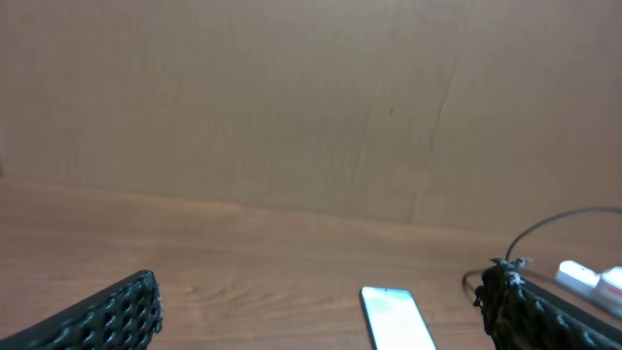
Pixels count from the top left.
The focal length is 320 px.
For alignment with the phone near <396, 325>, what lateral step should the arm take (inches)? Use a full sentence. Lining my fingers up with the phone near <396, 325> takes a sideways move of 4 in to the right.
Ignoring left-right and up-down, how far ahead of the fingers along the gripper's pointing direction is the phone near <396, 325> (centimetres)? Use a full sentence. Along the tool axis, the phone near <396, 325> sits beyond the tool tip by 20 cm.
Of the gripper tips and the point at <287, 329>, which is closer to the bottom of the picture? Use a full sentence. The point at <287, 329> is closer to the bottom edge than the gripper tips.
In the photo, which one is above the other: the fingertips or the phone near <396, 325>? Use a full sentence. In the photo, the fingertips are above the phone near <396, 325>.
